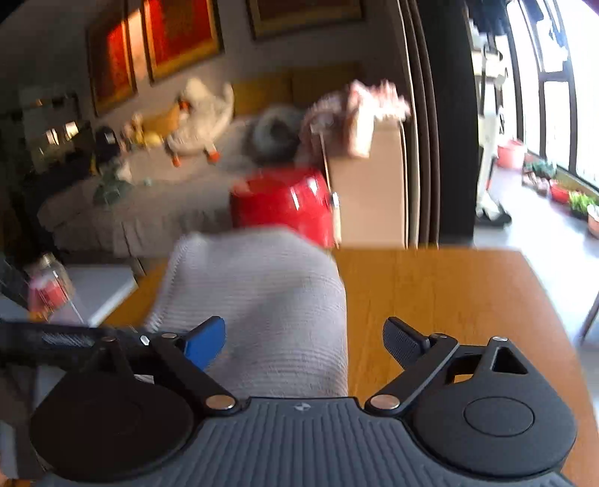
Prompt: Which sits in front relative to the camera, the surface at (277, 427) or the surface at (192, 194)?
Response: the surface at (277, 427)

Prompt: i need the depth for the surface at (169, 183)
Response: about 153.7 cm

Prompt: Is it the surface at (124, 163) or the surface at (88, 279) that's closer to the camera?
Response: the surface at (88, 279)

Prompt: Need depth of the surface at (426, 326) from the camera.
Response: about 22.5 cm

